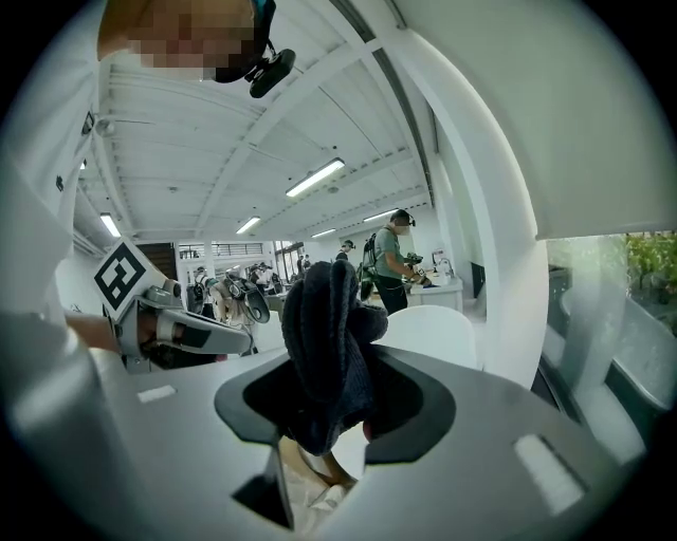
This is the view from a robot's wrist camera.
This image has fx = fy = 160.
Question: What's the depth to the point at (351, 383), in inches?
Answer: It's 3 inches away.

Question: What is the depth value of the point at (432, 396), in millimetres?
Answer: It's 49 millimetres away.

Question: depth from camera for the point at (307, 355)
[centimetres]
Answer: Around 8 centimetres.

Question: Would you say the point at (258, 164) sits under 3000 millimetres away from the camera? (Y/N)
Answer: Y

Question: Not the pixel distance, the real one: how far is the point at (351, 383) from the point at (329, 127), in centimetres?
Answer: I'd say 245 centimetres.

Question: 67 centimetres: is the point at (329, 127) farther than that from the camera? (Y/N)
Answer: Y

